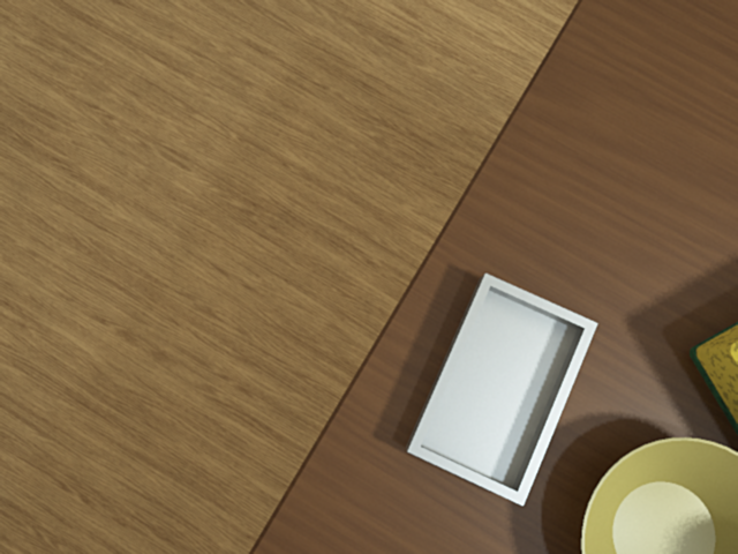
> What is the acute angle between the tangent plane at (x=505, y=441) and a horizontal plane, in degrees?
around 0°
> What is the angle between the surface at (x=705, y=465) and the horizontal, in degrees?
around 50°
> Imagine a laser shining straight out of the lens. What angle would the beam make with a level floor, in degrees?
around 82°
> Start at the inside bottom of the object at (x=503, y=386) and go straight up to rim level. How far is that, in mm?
around 12 millimetres
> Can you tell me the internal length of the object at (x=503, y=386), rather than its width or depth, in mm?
around 81 millimetres
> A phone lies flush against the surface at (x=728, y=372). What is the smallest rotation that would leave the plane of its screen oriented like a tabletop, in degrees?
around 90°
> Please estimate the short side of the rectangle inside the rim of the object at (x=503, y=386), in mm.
around 48 millimetres
